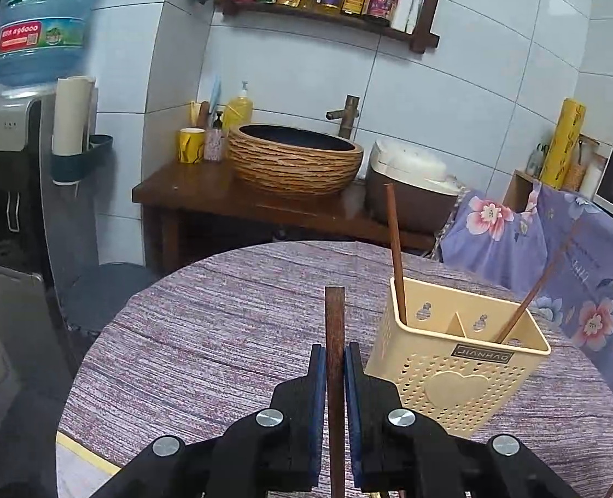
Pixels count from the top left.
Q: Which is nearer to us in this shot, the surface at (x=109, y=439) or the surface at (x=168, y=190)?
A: The surface at (x=109, y=439) is closest.
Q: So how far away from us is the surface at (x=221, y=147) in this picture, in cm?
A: It's roughly 103.6 cm from the lens.
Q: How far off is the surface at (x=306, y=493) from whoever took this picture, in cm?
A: 23.1 cm from the camera.
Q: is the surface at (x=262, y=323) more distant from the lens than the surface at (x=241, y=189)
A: no
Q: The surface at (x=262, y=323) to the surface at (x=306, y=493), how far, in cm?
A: Best guess: 22.9 cm.
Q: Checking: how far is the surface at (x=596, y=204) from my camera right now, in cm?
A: It's roughly 81.2 cm from the lens.
